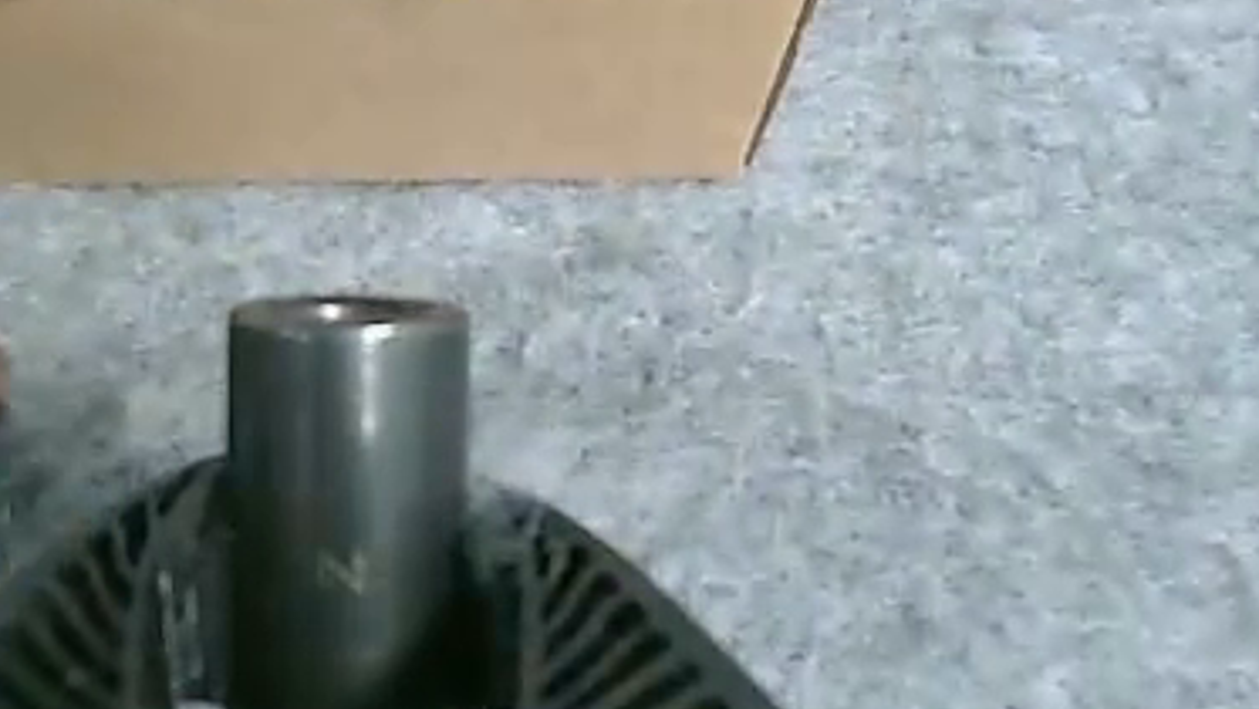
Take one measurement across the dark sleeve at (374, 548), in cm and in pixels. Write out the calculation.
True size ≈ 1.9 cm
Edge pixels: (229, 550), (465, 547)
Size in pixels = √((465 - 229)² + (550 - 547)²) = 236 px
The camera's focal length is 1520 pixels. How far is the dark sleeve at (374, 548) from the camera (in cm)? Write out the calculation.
Depth = focal length × true size / size in pixels = 1520 × 1.9 / 236 = 12.2 cm
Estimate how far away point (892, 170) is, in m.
0.249
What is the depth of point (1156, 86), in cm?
26.7
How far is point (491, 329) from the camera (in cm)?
22.3
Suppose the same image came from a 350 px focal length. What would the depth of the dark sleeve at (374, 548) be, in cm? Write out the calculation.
Depth = focal length × true size / size in pixels = 350 × 1.9 / 236 = 2.8 cm
